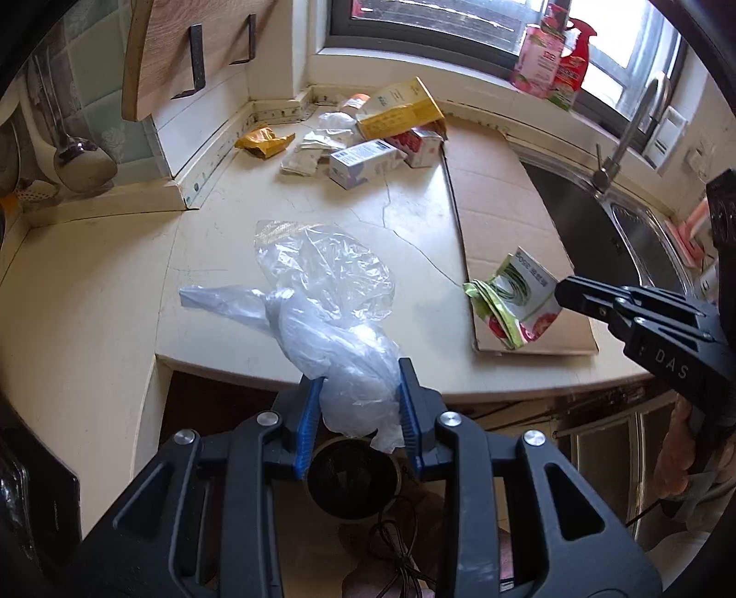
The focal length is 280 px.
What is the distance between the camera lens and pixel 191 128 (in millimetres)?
281

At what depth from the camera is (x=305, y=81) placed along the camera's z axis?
457mm

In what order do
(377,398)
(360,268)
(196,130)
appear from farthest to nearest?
(196,130)
(360,268)
(377,398)

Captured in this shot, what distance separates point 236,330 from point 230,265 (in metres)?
0.074

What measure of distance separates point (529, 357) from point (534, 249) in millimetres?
153

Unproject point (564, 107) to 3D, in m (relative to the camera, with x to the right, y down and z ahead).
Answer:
(0.518, -0.472, 0.468)

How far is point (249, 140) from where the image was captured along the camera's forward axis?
0.354 meters

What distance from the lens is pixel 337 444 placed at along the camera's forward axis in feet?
2.537

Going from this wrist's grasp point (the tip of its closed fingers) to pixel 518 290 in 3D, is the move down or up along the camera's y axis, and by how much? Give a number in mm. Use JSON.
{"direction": "up", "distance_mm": 35}

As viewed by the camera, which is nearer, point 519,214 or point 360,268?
point 360,268

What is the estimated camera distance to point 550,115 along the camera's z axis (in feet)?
1.567

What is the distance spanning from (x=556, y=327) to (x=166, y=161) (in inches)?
19.07

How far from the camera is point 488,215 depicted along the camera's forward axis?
0.338 metres

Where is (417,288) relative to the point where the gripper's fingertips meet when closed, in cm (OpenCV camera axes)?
(5.3, -3.8, 13.8)

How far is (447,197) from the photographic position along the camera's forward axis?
0.354m

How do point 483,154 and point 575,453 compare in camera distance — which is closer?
point 483,154

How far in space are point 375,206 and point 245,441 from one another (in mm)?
301

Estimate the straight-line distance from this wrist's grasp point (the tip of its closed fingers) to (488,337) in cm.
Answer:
16.0

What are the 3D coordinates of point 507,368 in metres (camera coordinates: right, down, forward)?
(0.134, 0.071, 0.231)

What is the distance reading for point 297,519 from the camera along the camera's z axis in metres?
0.714

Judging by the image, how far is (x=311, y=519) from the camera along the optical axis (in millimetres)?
720

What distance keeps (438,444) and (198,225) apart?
33.2cm

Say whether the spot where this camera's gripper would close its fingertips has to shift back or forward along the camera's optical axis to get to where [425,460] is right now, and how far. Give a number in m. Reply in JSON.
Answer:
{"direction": "back", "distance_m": 0.066}

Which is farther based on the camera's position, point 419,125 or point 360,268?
point 419,125

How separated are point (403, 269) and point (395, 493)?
0.637 m

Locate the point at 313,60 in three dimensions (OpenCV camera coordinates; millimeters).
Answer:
(-101, -477, 434)

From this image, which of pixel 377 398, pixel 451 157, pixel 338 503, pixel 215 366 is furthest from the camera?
pixel 338 503
